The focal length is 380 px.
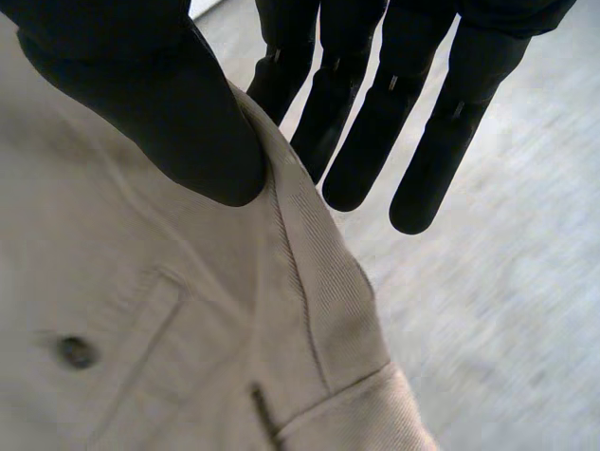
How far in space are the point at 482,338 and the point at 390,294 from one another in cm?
13.4

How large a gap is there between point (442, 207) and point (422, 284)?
148 mm

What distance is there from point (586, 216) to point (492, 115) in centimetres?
25.6

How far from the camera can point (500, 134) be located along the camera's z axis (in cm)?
70.8

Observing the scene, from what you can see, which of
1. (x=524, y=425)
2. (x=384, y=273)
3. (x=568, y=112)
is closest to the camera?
(x=524, y=425)

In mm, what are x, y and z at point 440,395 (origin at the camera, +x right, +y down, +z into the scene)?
(177, 214, 471)

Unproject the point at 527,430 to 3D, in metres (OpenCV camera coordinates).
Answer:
(0.273, 0.246, 0.449)

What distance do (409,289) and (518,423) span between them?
20.5 centimetres

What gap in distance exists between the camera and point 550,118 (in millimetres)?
728

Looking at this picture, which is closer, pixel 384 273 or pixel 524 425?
pixel 524 425

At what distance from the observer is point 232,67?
0.84 m

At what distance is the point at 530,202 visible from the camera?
624 mm

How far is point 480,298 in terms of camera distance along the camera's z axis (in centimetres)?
53.8

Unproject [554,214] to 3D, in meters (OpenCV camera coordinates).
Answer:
(0.419, -0.019, 0.613)

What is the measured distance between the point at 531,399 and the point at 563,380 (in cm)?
5.2

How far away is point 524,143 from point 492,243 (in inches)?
9.56

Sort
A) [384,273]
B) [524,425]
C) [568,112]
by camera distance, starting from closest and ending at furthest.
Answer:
[524,425] → [384,273] → [568,112]

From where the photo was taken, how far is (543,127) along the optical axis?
71.6 cm

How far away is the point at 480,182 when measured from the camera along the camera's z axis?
2.128ft

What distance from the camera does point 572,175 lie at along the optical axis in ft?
2.14

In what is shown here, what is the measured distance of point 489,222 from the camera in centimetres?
60.5

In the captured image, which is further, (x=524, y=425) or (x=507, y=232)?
(x=507, y=232)
